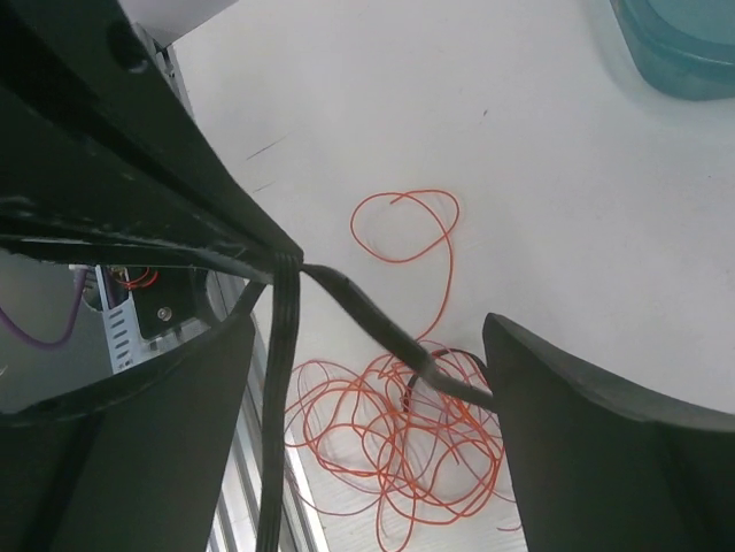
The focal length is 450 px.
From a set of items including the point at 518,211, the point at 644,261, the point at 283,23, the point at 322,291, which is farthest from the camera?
the point at 283,23

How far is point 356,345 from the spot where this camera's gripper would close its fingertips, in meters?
0.24

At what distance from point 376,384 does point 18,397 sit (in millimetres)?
412

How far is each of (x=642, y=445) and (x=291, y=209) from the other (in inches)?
15.80

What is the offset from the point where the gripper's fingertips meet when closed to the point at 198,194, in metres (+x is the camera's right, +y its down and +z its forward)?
(-0.040, -0.039, -0.041)

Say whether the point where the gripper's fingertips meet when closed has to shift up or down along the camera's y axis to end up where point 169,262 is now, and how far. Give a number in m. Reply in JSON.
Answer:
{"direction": "up", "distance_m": 0.024}

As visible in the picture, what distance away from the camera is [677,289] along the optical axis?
1.065 ft

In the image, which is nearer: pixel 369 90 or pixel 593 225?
pixel 593 225

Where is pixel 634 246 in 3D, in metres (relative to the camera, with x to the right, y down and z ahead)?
(0.203, -0.027, 0.340)

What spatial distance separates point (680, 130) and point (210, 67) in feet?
1.57

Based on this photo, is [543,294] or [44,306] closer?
[543,294]

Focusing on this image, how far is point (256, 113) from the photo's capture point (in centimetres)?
48.0

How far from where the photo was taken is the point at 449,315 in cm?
36.8

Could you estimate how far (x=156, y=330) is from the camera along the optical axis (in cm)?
43.9

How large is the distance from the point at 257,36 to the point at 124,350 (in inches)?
14.74

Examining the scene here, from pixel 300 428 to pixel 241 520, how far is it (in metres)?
0.09

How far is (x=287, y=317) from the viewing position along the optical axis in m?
0.12

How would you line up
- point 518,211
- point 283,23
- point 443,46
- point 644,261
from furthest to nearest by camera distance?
point 283,23, point 443,46, point 518,211, point 644,261

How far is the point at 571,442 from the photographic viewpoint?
8.8cm

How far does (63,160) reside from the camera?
0.08 m

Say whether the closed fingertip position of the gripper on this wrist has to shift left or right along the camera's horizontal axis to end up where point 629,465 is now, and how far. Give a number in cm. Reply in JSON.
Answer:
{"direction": "right", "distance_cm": 4.2}

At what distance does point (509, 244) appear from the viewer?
0.37 metres

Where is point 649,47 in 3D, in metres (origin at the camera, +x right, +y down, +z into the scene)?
(0.197, -0.164, 0.311)

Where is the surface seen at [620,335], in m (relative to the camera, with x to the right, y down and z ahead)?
(0.186, 0.039, 0.328)

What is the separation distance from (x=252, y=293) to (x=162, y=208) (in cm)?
6.9

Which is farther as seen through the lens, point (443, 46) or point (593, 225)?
point (443, 46)

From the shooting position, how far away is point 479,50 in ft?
1.38
